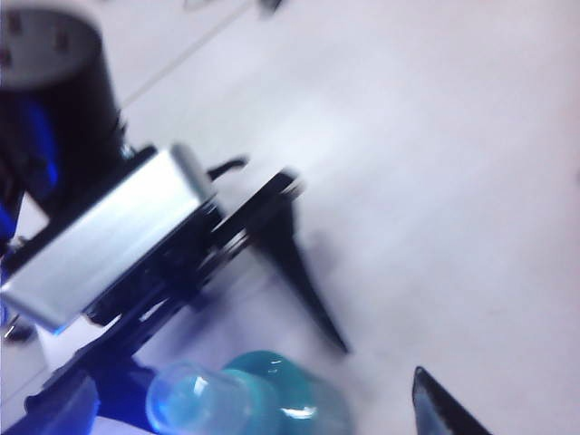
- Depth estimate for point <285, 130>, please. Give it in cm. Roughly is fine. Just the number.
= 31
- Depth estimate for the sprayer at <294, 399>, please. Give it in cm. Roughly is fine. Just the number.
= 15
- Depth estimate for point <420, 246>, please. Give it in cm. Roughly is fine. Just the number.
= 24
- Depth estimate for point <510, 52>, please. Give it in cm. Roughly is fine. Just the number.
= 28
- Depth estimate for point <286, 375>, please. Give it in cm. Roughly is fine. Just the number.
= 16
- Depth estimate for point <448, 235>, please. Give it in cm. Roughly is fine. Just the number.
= 24
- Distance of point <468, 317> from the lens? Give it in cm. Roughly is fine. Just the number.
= 21
